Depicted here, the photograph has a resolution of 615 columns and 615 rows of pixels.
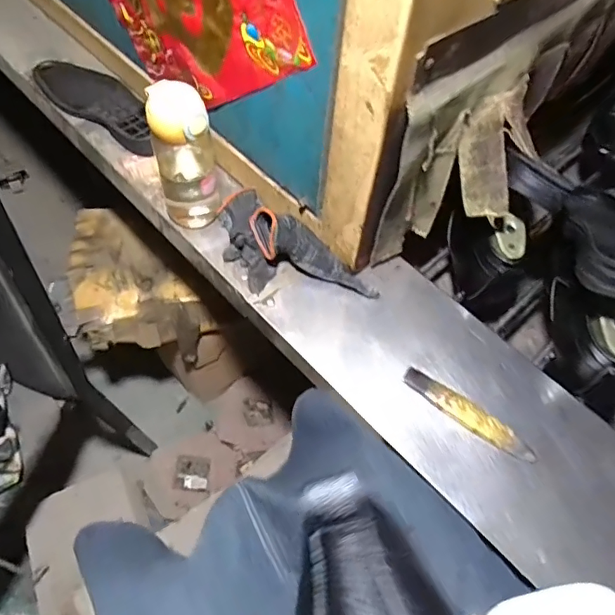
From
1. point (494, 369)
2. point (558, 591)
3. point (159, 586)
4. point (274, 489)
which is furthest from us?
point (494, 369)

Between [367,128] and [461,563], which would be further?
[367,128]

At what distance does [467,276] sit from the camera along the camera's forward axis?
27.87 inches

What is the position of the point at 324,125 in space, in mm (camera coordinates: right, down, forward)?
(18, -190, 513)

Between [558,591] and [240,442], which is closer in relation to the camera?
[558,591]

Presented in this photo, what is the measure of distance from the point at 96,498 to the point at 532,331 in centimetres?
89.3

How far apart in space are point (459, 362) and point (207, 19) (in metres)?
0.499

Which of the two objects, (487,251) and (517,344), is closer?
(487,251)

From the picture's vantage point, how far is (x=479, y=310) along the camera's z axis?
791mm

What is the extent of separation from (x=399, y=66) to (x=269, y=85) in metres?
0.193

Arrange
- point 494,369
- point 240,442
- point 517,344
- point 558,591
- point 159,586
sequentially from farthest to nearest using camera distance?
point 240,442 > point 517,344 > point 494,369 > point 159,586 > point 558,591

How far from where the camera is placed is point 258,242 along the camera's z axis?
0.638 meters

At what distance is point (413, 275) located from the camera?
0.674 m

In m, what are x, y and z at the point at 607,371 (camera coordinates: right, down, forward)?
(0.336, 0.072, 0.551)

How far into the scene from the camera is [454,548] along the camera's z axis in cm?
39.3

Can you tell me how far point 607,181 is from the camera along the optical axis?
3.170ft

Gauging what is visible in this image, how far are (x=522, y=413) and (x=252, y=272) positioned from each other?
0.372 metres

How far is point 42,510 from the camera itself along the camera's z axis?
963 millimetres

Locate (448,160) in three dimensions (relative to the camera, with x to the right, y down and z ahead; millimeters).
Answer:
(162, -170, 566)

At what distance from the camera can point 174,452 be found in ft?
3.799

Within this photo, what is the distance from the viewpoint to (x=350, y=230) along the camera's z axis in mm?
590

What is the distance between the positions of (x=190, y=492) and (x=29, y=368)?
1.659ft

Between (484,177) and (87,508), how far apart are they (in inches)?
37.32
